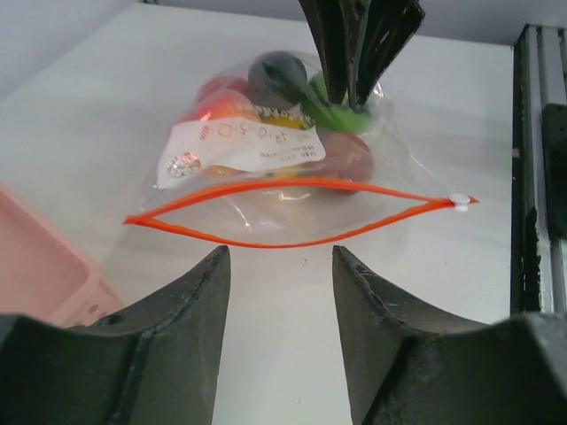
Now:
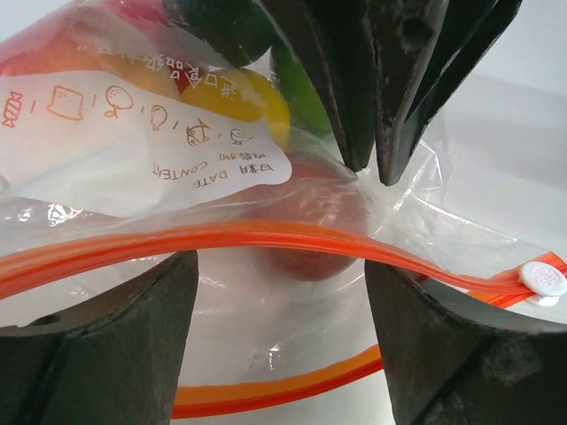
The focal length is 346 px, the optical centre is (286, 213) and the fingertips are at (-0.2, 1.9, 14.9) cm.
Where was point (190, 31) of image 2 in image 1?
[271, 95]
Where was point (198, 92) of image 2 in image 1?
[279, 120]
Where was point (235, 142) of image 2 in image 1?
[299, 140]
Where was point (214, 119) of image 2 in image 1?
[288, 131]
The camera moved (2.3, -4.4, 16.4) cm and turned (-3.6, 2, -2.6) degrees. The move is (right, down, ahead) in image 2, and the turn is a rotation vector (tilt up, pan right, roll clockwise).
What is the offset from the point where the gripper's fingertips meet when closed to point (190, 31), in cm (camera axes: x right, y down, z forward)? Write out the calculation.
In image 1: (271, 95)
Lens distortion: small
Corrected for the turn = (271, 95) rotated by (3.6, -2, 2.6) degrees = (264, 69)
Parallax in x = 264 - 190 = 74 px
Pixels from centre = 264 - 286 = -22 px
Depth = (focal length * move right - pixels from centre * move ahead) / parallax = (346 * 2.3 - (-22) * 16.4) / 74 = (795.8 - (-360.8)) / 74 = 1156.6 / 74 = 15.6 cm
Right of the camera = (x - centre x) * depth / focal length = (190 - 286) * 15.6 / 346 = -4.3 cm
Down from the camera = (y - centre y) * depth / focal length = (31 - 213) * 15.6 / 346 = -8.2 cm
From the fingertips = (right, down, depth) - fingertips = (-4.3, -8.2, 15.6) - (-0.2, 1.9, 14.9) = (-4.1, -10.1, 0.7) cm
Is that point where the fingertips would close? no
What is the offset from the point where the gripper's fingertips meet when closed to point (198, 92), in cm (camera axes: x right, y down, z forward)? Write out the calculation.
In image 1: (279, 120)
Lens distortion: small
Corrected for the turn = (279, 120) rotated by (3.6, -2, 2.6) degrees = (271, 96)
Parallax in x = 271 - 198 = 73 px
Pixels from centre = 271 - 286 = -15 px
Depth = (focal length * move right - pixels from centre * move ahead) / parallax = (346 * 2.3 - (-15) * 16.4) / 73 = (795.8 - (-246)) / 73 = 1041.8 / 73 = 14.3 cm
Right of the camera = (x - centre x) * depth / focal length = (198 - 286) * 14.3 / 346 = -3.6 cm
Down from the camera = (y - centre y) * depth / focal length = (92 - 213) * 14.3 / 346 = -5.0 cm
From the fingertips = (right, down, depth) - fingertips = (-3.6, -5.0, 14.3) - (-0.2, 1.9, 14.9) = (-3.4, -6.9, -0.6) cm
Is that point where the fingertips would close? no
